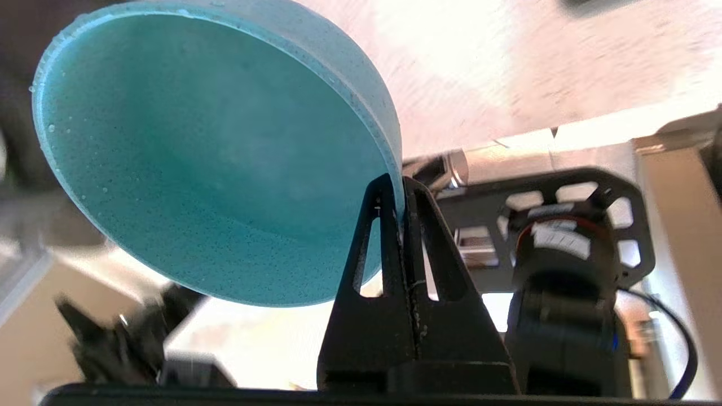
Question: which one closer to camera, the teal bowl at (214, 151) or the spot at pixel (576, 225)?
Answer: The teal bowl at (214, 151).

Question: Distance of the spot at pixel (351, 171) relative to the teal bowl at (214, 151)? Write numbers in words.
Answer: Sixty millimetres.

Question: closest to cam between the spot at pixel (190, 138) and the spot at pixel (630, 89)?
Answer: The spot at pixel (190, 138).

Question: Where along the depth axis is the spot at pixel (92, 106), counting from the camera? Write numbers in words.
Answer: One hundred nineteen millimetres.

Question: the spot at pixel (428, 115) further than 250 millimetres from cam
Return a boolean.
Answer: True

Question: distance from camera to the spot at pixel (351, 171)? Write numbers in words.
Answer: One hundred fifty-eight millimetres.

